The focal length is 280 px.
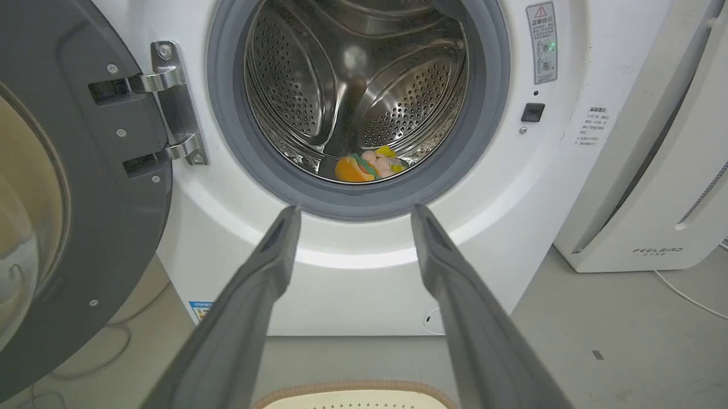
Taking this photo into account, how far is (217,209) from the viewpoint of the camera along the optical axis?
389 millimetres

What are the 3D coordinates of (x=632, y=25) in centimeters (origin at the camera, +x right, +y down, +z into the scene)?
(27.2, -17.3, 26.1)

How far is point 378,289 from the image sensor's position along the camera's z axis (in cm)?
47.1

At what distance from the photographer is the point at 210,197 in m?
0.383

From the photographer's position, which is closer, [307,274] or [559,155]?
[559,155]

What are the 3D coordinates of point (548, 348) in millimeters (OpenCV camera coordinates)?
(397, 321, 574)

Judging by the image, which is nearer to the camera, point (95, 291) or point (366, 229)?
point (95, 291)

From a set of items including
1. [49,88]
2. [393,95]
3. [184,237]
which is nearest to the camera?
[49,88]

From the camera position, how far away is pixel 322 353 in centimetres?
55.7

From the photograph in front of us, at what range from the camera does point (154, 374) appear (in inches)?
20.21

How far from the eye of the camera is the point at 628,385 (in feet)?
1.668

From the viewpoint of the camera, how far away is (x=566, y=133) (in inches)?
12.75

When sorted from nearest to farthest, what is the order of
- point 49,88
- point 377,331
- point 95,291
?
point 49,88 < point 95,291 < point 377,331

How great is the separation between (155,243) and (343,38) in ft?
1.734

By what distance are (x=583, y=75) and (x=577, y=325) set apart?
0.598 meters

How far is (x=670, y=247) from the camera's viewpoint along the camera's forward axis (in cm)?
67.8

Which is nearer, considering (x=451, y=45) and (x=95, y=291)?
(x=95, y=291)

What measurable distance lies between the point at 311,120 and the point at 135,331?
0.614 m

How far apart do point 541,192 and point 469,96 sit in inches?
6.32

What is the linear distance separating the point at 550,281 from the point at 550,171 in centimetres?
52.4

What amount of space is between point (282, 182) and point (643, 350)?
0.825 meters

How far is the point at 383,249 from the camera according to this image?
44.4 centimetres

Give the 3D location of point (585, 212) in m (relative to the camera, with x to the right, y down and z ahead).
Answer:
(0.579, 0.039, 0.702)
